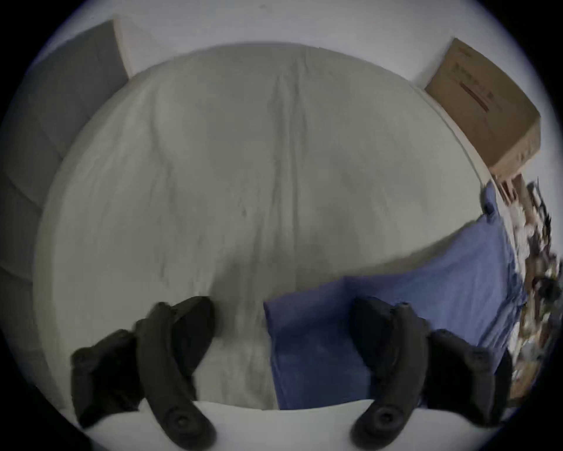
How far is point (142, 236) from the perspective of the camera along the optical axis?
94 millimetres

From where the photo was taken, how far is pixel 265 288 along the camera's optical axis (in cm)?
9.0

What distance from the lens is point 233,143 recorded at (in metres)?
0.124

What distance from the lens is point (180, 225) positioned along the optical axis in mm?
99

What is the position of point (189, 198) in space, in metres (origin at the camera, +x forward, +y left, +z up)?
(0.106, 0.066, 0.020)

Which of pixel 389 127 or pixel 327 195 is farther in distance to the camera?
pixel 389 127

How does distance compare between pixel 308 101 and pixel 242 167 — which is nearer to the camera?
pixel 242 167

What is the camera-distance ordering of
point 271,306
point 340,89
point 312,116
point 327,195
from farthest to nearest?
point 340,89 > point 312,116 > point 327,195 > point 271,306

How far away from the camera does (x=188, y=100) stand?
15.3cm

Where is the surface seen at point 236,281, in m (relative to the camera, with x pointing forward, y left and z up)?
(0.090, 0.026, -0.032)

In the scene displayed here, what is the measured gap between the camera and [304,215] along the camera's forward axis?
0.106 meters

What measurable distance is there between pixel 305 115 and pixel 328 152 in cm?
5.6

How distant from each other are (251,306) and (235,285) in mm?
15

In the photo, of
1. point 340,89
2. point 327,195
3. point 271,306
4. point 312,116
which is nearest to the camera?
point 271,306

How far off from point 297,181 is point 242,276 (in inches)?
2.86

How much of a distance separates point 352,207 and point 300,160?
5.3cm

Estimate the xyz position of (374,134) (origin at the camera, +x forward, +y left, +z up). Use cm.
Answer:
(14.4, -9.9, 9.8)

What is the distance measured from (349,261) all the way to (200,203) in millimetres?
105

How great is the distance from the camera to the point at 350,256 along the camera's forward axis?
0.099m

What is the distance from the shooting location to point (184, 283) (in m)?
0.087

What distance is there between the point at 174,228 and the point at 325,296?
107 millimetres

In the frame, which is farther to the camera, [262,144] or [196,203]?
[262,144]

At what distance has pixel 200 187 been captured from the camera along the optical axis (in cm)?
10.9
